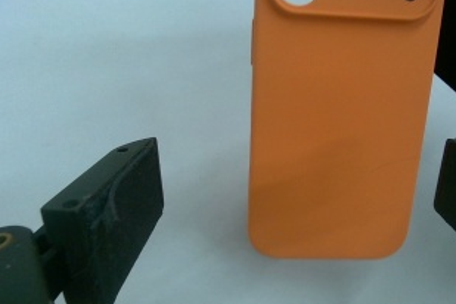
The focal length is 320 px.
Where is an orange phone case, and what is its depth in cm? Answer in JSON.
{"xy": [344, 49], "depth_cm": 12.6}
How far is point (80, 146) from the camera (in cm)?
17.6
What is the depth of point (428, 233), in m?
0.243
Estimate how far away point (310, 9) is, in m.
0.120
